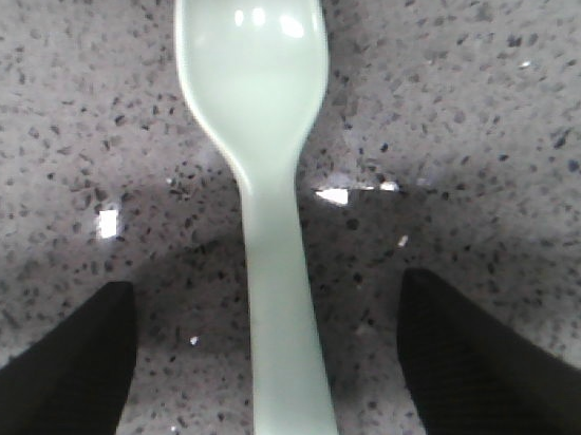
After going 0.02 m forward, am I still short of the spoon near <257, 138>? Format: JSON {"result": false}
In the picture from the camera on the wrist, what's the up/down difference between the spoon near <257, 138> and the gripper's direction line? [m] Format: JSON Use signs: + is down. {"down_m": -0.039}
